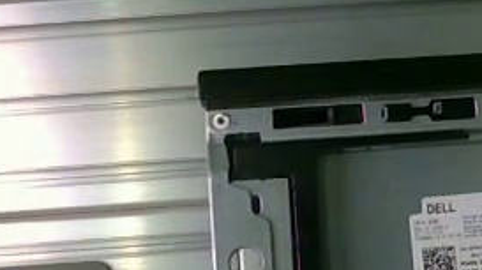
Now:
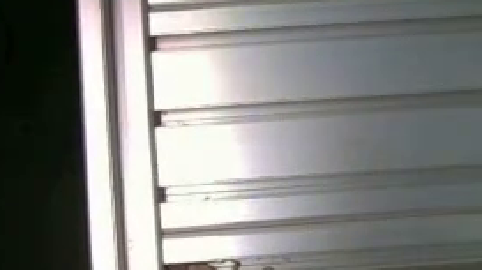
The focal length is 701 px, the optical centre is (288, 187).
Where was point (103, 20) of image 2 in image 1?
out of view
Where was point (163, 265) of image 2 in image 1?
out of view
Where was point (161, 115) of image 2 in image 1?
out of view
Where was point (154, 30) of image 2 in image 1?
out of view
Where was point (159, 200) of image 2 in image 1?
out of view
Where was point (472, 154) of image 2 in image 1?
out of view
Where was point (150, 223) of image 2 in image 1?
out of view
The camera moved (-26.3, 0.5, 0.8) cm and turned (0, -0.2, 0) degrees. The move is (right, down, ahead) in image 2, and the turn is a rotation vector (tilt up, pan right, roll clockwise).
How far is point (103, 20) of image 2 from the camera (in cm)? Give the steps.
Match in image 1: out of view, so can't triangulate
Estimated depth ≈ 36.4 cm
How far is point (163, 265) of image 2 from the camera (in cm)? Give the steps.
Match in image 1: out of view, so can't triangulate
Estimated depth ≈ 36.0 cm
